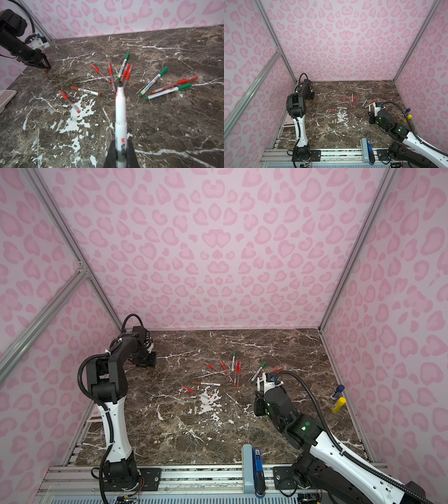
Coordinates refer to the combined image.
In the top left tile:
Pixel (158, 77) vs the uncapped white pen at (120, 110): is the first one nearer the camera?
nope

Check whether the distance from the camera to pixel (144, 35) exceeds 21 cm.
yep

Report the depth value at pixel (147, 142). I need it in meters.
about 0.230 m

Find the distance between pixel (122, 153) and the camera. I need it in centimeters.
about 7.3 cm

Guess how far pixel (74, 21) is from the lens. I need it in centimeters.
about 61.3 cm

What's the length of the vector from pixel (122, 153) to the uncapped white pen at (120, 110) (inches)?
about 1.2 in

